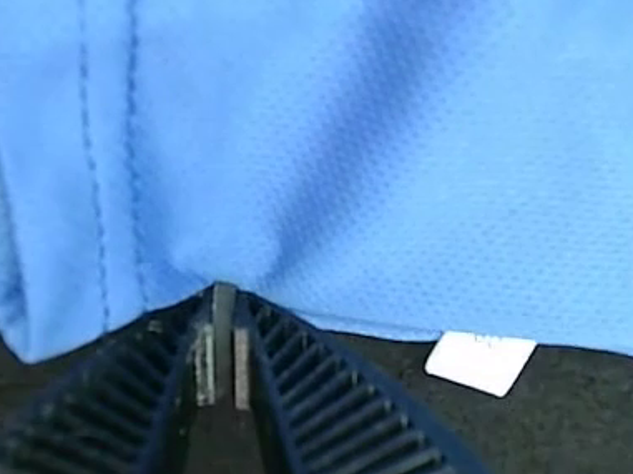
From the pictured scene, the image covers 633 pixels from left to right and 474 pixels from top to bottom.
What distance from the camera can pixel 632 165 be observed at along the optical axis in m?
0.13

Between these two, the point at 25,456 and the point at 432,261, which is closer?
the point at 25,456

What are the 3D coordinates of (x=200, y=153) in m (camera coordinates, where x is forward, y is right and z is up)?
(0.114, -0.018, 0.013)

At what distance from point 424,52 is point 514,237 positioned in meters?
0.04

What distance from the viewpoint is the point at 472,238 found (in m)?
0.13

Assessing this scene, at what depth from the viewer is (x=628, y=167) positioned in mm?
128

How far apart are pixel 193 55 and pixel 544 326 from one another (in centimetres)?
7.7

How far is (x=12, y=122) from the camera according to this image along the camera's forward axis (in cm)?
10.3

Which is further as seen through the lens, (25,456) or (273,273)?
(273,273)

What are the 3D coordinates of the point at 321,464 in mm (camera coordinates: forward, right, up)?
(89, 1, -26)

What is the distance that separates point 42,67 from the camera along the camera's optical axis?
3.98 inches

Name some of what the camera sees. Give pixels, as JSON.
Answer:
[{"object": "small white tag", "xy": [479, 360]}]

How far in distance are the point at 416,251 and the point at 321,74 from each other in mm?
34

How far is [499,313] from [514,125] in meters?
0.03

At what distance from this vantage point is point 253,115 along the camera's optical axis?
0.375 ft

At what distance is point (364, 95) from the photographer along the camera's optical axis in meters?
0.12

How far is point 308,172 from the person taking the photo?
12.1 cm
